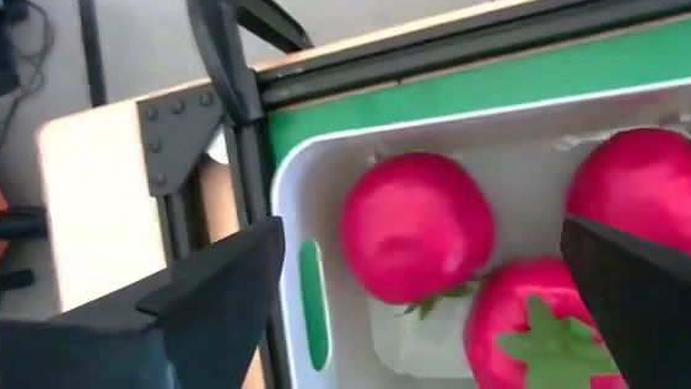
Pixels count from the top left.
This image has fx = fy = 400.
- sensor-to-tub at (313, 205) distance (mm): 171
- lateral gap from the jaws to the tub at (313, 205) (mm; positive means right): -42
